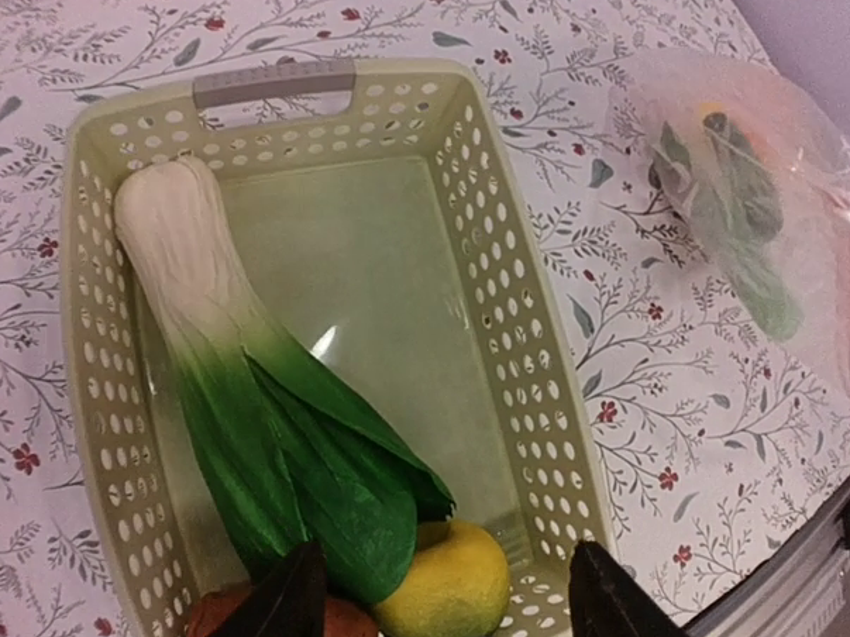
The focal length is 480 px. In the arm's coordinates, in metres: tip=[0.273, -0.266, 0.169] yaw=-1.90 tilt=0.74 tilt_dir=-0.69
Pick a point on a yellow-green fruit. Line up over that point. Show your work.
Yellow-green fruit: at (453, 596)
Going straight down, the gripper lands at: (376, 505)
Gap right in the image ~ 0.031 m
Gap up in the image ~ -0.041 m
Image right, in the arm's axes = (cos(yaw), sin(yaw)) = (cos(-1.90), sin(-1.90)) = (-0.323, -0.946)
Image up, in the arm's axes = (-sin(yaw), cos(yaw)) = (0.946, -0.323)
Move = gap right * image right + gap up * image up = 0.031 * (-0.323, -0.946) + (-0.041) * (0.946, -0.323) = (-0.049, -0.016) m
New position = tip + move = (0.273, -0.266) + (-0.049, -0.016) = (0.224, -0.282) m
Distance to move = sqrt((-0.049)**2 + (-0.016)**2) = 0.052 m
Lined up already (within 0.02 m)? 0.052 >= 0.02, so no
